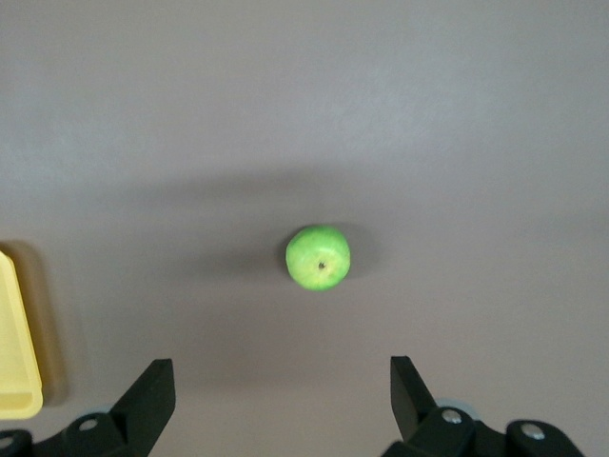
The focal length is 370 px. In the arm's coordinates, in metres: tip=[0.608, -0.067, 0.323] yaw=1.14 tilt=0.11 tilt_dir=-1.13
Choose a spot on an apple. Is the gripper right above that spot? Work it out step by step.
Apple: pixel (318, 254)
Spot straight below the gripper: (311, 234)
Error right in the picture ≈ 0.008 m
Error up in the picture ≈ -0.019 m
Picture right, in the arm's axes = (cos(yaw), sin(yaw)) = (cos(1.14), sin(1.14)) = (0.418, 0.909)
Picture up, in the arm's axes = (-sin(yaw), cos(yaw)) = (-0.909, 0.418)
Move = error right · picture right + error up · picture up = 0.008 · (0.418, 0.909) + (-0.019) · (-0.909, 0.418) = (0.021, -0.001) m
Goal = tip + move = (0.608, -0.067) + (0.021, -0.001) = (0.629, -0.068) m
Length of the move = √(0.021² + (-0.001)²) = 0.021 m
Lined up (within 0.02 m)? 0.021 ≥ 0.02, so no
